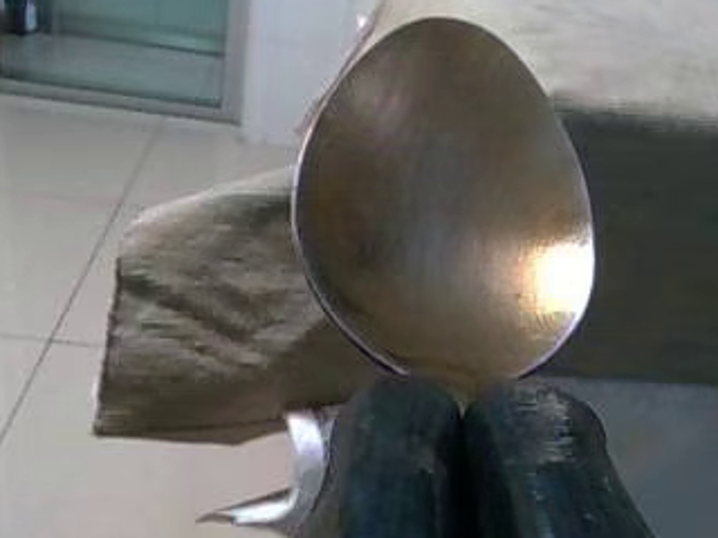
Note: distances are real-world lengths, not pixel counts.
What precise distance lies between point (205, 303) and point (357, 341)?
5.27 inches

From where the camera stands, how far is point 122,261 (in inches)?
10.27

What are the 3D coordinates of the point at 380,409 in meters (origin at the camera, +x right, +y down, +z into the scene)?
(0.002, 0.014, 0.090)

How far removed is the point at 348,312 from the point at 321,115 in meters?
0.03

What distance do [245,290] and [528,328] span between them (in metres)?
0.14

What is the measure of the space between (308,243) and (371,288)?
0.01 metres

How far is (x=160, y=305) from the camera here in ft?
0.83

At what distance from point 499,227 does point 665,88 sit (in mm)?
148

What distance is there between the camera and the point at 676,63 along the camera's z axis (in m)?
0.29

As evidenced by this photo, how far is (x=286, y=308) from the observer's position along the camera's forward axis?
0.25m

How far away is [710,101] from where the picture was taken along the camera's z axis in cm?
25.6

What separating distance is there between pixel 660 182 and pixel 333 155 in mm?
140

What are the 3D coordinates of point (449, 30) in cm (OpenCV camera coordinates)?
(1.4, -3.7, 14.7)

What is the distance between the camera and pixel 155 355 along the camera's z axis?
25.1 centimetres

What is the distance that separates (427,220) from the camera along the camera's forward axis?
0.14 meters

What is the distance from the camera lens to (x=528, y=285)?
133 millimetres

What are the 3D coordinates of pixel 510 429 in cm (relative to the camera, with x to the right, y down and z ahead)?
(1.4, 1.4, 8.0)

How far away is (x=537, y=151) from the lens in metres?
0.14
